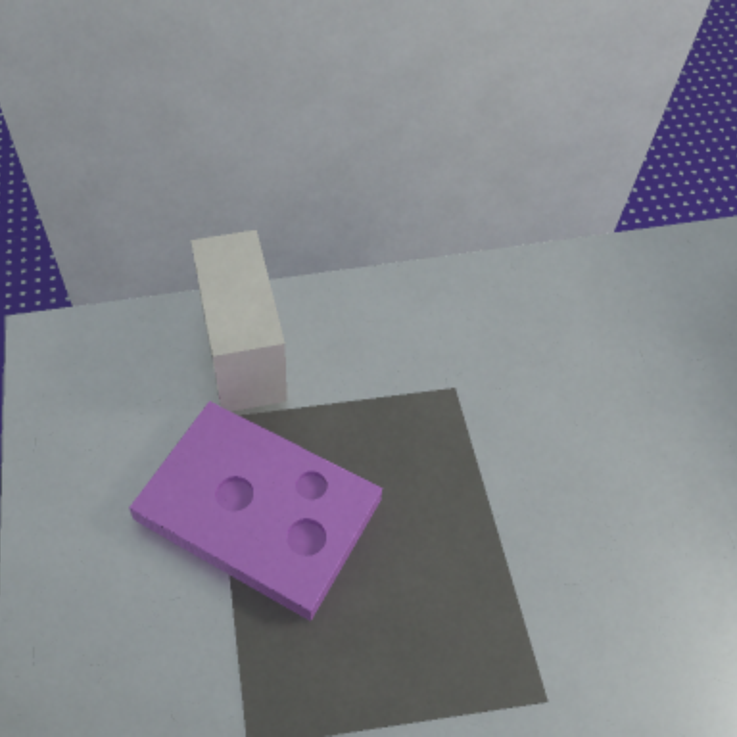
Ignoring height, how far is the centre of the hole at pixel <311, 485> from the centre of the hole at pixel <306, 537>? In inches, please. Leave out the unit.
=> 1.6
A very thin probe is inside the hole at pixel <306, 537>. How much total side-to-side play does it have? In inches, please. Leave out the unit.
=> 1.1
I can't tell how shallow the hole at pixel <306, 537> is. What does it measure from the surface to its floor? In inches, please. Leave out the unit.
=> 0.3
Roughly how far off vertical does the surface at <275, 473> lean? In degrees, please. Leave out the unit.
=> 90
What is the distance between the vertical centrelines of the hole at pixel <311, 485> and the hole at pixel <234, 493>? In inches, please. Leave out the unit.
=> 2.3
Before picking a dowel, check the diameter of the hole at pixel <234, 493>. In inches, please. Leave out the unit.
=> 1.1
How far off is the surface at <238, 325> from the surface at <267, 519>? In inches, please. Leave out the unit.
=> 5.8
